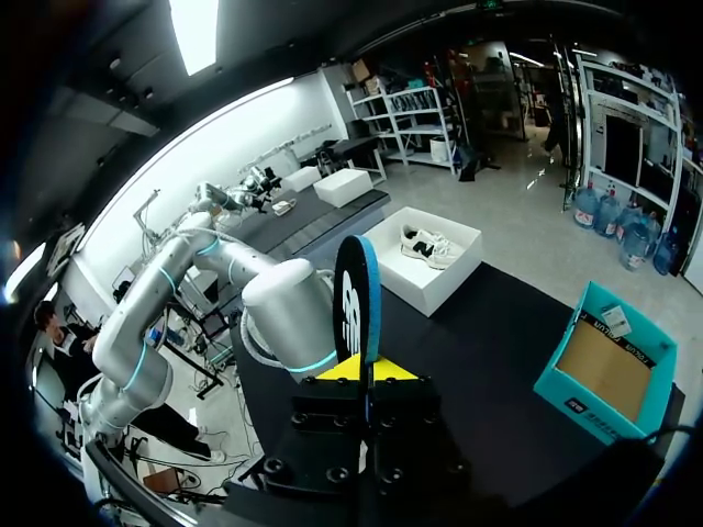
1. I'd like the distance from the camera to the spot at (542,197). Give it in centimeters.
The estimated depth of the spot at (542,197) from the camera is 216.8 cm.
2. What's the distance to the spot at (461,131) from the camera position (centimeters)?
The spot at (461,131) is at a depth of 274.1 cm.
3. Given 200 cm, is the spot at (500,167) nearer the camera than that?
No.
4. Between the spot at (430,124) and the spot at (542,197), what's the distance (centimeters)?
The vector from the spot at (430,124) to the spot at (542,197) has a length of 232.0 cm.
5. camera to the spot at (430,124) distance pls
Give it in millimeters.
The depth of the spot at (430,124) is 3385 mm.
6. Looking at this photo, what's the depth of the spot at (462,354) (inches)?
Measured from the camera, the spot at (462,354) is 22.4 in away.
